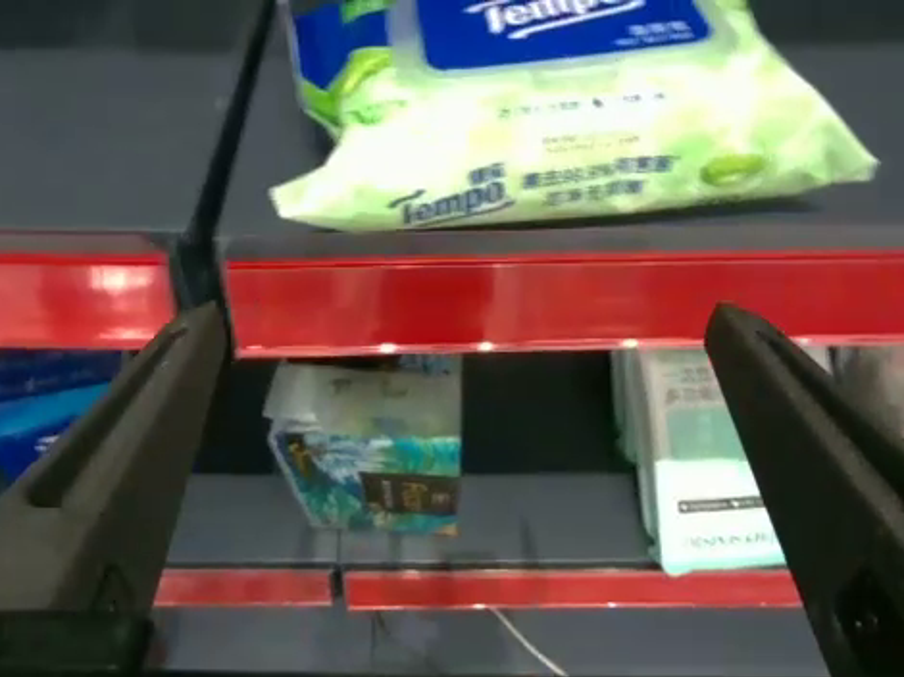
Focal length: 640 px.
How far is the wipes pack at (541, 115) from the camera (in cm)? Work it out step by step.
True size ≈ 18.2 cm
Opposite edges: (312, 115), (837, 115)
Apparent size = 837 - 312 = 525 px
Depth = focal length × true size / apparent size = 640 × 18.2 / 525 = 22.2 cm
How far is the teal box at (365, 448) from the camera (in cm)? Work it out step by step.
True size ≈ 13.4 cm
Opposite edges: (271, 446), (459, 451)
Apparent size = √((459 - 271)² + (451 - 446)²) = 188 px
Depth = focal length × true size / apparent size = 640 × 13.4 / 188 = 45.6 cm
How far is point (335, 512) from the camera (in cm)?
55.0
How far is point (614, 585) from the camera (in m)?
0.576
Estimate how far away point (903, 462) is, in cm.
8.3
